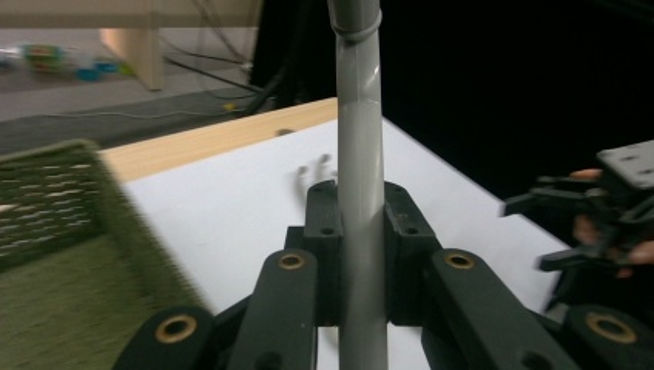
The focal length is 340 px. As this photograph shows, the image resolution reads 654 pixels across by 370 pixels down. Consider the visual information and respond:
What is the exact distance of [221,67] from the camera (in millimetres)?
2124

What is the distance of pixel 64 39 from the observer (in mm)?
1813

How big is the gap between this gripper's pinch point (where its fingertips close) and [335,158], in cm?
50.7

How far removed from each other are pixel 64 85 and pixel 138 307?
1.75 meters

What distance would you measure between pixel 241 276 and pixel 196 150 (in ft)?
0.84

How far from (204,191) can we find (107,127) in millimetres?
1308

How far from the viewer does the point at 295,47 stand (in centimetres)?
152.8

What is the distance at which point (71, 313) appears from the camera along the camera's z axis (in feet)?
1.01

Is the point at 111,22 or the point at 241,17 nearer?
the point at 111,22

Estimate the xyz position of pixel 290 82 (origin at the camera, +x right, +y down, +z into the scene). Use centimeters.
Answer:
(-17.7, -50.1, 162.6)

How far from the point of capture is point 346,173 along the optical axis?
0.10m

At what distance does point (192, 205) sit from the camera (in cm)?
44.5

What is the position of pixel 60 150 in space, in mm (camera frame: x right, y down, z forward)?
(-240, -32, 299)

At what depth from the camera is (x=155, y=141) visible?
54.5 cm

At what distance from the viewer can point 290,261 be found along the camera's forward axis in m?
0.07

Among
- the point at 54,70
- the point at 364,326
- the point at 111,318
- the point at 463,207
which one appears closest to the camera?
the point at 364,326

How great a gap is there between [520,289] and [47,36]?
2.41 metres

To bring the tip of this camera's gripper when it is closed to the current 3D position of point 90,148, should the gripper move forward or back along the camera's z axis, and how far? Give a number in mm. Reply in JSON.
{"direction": "forward", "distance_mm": 194}

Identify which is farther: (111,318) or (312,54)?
(312,54)

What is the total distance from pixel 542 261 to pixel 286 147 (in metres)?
0.42

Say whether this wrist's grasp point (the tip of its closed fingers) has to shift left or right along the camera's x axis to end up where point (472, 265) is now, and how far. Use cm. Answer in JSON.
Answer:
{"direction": "right", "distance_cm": 2.0}

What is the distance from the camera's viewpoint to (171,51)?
6.806ft

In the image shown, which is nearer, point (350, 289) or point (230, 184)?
point (350, 289)

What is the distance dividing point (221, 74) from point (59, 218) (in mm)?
1903

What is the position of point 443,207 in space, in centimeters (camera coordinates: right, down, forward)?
(20.8, 3.9, 60.0)

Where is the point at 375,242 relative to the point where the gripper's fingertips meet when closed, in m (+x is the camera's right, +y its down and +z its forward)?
(0.003, 0.008, -0.025)

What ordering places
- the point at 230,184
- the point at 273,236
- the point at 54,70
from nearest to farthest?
the point at 273,236 < the point at 230,184 < the point at 54,70
